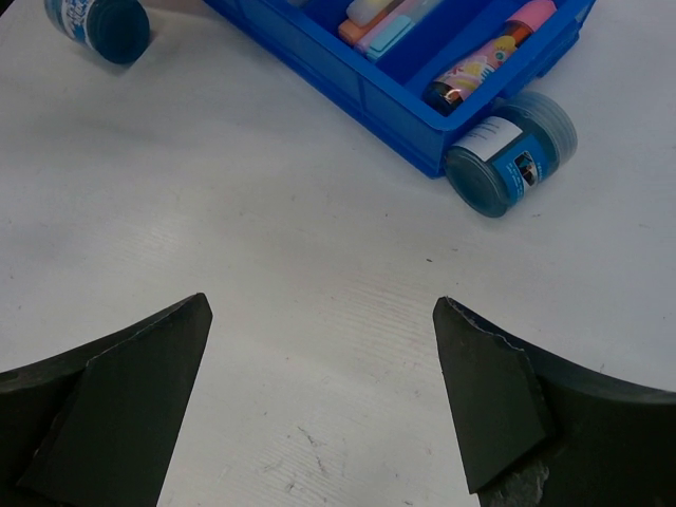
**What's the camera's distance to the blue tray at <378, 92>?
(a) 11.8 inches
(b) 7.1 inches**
(a)

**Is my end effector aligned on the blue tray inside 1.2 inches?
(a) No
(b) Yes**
(a)

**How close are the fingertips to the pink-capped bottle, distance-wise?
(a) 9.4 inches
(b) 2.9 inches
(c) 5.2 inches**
(a)

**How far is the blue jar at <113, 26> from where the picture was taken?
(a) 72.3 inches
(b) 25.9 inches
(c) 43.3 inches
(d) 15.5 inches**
(d)

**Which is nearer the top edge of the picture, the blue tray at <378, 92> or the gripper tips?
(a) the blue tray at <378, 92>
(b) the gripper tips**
(a)

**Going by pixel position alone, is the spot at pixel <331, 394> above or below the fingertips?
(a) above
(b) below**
(b)

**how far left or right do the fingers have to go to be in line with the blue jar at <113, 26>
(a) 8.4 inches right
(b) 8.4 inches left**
(b)

